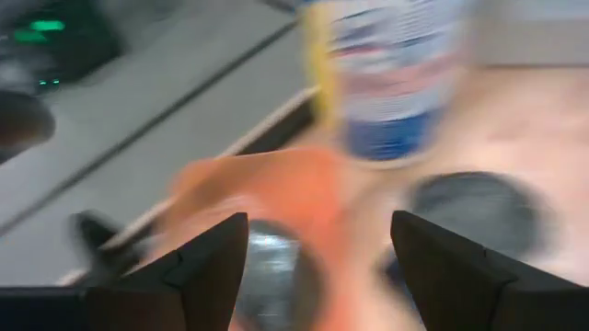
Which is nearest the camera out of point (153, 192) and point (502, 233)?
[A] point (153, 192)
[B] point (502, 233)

B

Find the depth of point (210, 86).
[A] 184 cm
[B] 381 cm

A

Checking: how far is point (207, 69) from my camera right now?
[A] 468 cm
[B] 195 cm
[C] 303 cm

B

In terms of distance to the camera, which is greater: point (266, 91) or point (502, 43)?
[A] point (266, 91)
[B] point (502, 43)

A

